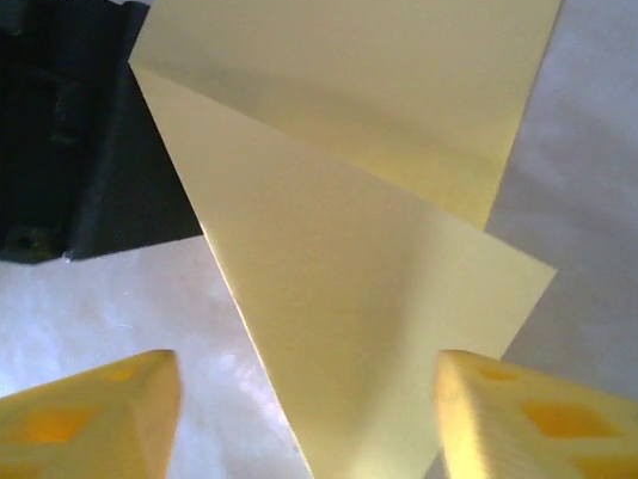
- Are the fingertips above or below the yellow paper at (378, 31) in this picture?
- The fingertips appear below the yellow paper at (378, 31) in the picture.
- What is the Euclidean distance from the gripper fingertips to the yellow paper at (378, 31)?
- That's about 0.091m.
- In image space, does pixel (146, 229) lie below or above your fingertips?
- In the picture, pixel (146, 229) is above the fingertips.
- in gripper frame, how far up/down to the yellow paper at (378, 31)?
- It's 0.057m up in the gripper's frame.
